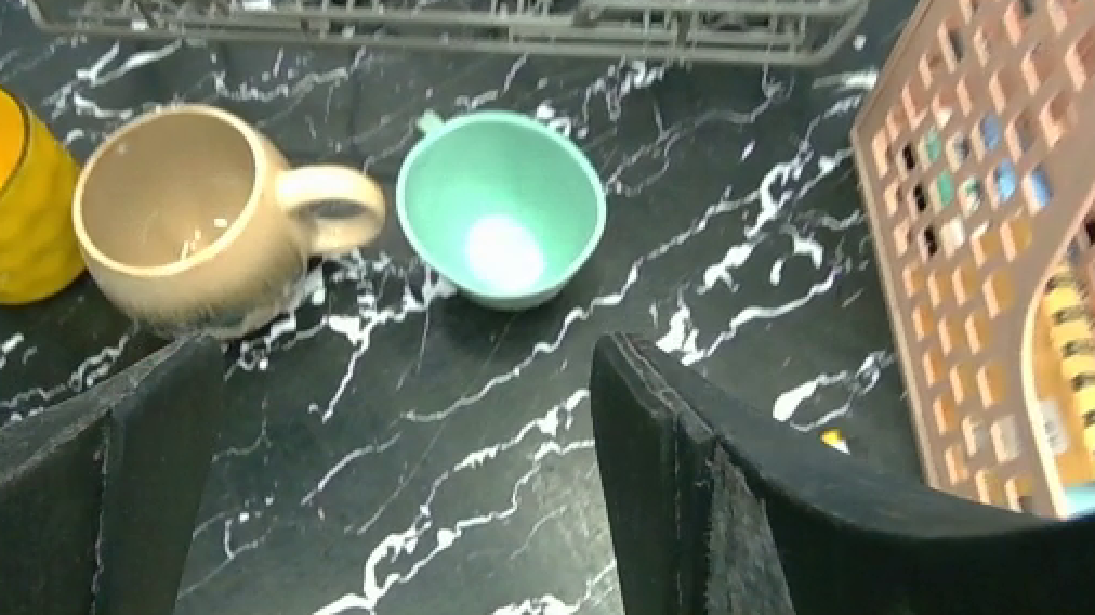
Does the handle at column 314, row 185 lie within pixel columns width / 2 to width?
(1) no (2) yes
1
If the arm swaps the places of the handle and the mint cup, which way does the handle travel in the image, right or left?
(1) right (2) left
1
To slide the cream ceramic mug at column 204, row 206 to the nearest side edge of the photo, which way should it move, left or right?
(1) right (2) left
2
If we cropped this photo down to only its right half, would the cream ceramic mug still be in it?
(1) yes (2) no
2
